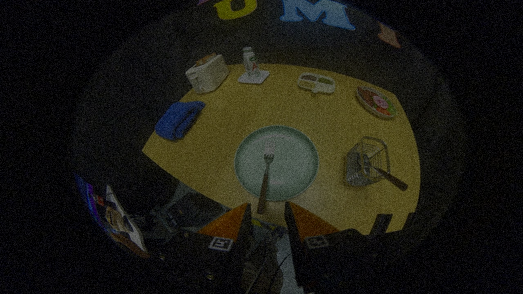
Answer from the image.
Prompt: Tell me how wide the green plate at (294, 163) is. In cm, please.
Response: 21.1 centimetres

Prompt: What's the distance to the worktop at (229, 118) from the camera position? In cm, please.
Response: 44.5 centimetres

